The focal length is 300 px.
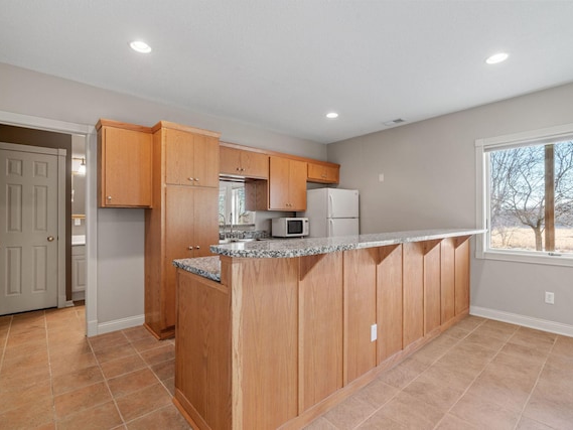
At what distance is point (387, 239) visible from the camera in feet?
6.55

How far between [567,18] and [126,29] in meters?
3.15

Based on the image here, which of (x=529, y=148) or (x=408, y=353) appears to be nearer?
(x=408, y=353)

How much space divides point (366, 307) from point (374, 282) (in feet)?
0.66

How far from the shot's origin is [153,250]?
3.23m

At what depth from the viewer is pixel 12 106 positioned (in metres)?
2.72

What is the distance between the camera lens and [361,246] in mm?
1663

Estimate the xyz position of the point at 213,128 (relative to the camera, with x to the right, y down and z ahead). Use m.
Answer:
(-1.00, -1.19, 4.09)

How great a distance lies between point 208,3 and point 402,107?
105 inches

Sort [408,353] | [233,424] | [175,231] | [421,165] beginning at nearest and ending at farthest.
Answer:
[233,424]
[408,353]
[175,231]
[421,165]

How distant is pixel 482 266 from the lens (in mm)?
3700

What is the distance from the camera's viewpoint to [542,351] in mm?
2705

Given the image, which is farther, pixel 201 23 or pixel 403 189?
pixel 403 189

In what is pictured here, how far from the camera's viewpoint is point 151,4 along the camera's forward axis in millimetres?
1938

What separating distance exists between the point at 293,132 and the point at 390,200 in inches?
75.1

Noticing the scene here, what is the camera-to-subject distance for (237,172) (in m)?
4.14

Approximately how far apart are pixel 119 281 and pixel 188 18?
8.89ft

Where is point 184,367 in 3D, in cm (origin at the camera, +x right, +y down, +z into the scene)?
(-64, 96, 187)

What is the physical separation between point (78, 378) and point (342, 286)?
2.15 metres

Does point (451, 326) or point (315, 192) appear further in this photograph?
point (315, 192)

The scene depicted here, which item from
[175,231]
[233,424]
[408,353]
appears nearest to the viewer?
[233,424]

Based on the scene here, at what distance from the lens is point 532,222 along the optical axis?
3421 millimetres

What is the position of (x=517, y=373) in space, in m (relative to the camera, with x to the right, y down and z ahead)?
(1.82, 1.25, 2.33)
